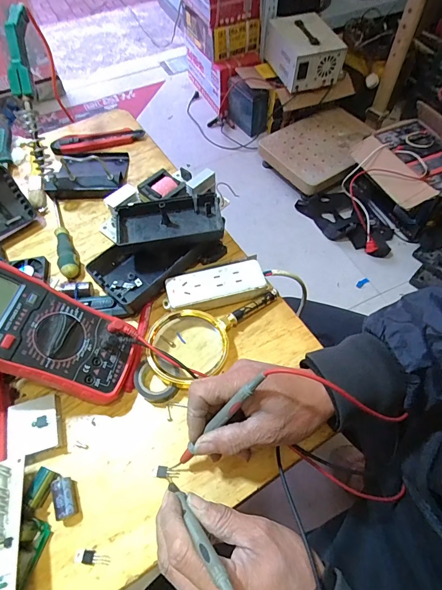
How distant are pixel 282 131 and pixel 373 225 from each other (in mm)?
480

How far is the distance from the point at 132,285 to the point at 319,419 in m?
0.258

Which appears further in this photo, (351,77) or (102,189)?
(351,77)

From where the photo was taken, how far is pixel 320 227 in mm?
1204

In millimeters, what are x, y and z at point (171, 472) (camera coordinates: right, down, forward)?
(-48, 173, 343)

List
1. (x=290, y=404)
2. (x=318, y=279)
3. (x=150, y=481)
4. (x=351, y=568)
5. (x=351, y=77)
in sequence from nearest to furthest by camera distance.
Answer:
(x=290, y=404)
(x=150, y=481)
(x=351, y=568)
(x=318, y=279)
(x=351, y=77)

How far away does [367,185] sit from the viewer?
1.244 m

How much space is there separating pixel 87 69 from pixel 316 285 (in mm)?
2007

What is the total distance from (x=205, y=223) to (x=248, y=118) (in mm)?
1136

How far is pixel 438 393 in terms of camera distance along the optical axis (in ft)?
1.035

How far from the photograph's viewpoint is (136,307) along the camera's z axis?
1.415 feet

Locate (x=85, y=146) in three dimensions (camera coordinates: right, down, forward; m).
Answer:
(-0.223, -0.245, 0.582)

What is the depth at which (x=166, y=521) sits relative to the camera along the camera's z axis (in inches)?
10.62

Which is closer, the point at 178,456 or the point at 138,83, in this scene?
the point at 178,456

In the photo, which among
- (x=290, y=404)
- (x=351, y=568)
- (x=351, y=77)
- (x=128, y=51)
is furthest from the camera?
(x=128, y=51)

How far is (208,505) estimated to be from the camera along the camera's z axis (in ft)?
0.945

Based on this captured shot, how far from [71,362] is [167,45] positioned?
2.482 meters

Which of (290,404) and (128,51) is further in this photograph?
(128,51)

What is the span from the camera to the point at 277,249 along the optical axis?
117.0 cm

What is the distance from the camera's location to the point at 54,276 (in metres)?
0.464

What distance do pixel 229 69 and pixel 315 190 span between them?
56.5 cm

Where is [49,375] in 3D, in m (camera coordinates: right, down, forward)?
(-0.158, 0.074, 0.326)

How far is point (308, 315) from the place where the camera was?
62.0 centimetres
